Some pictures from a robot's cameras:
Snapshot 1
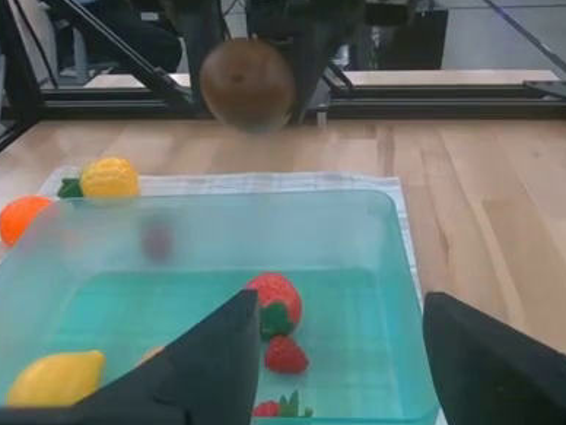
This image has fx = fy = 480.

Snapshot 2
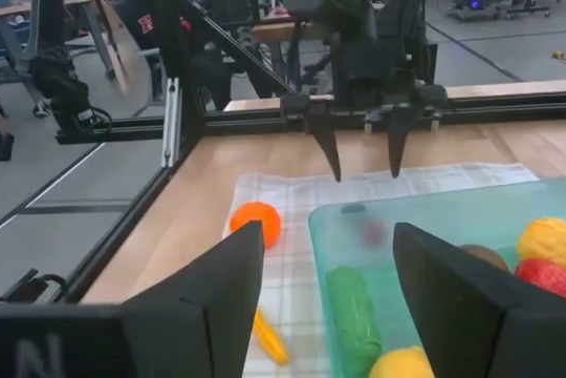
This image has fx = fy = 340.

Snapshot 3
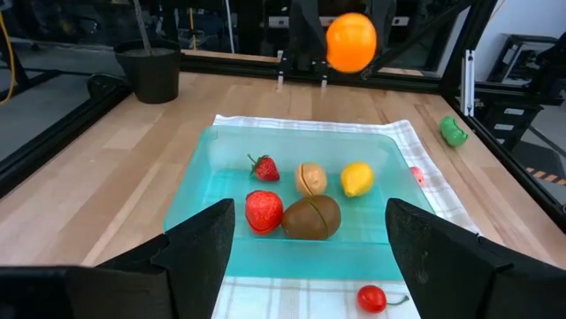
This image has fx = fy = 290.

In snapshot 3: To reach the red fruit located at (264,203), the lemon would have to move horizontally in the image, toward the left.
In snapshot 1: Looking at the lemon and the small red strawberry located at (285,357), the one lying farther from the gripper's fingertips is the lemon.
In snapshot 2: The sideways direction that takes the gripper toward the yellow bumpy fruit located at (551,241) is right.
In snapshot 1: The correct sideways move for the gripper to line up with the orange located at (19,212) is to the left.
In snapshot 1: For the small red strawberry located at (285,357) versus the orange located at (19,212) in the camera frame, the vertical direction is down.
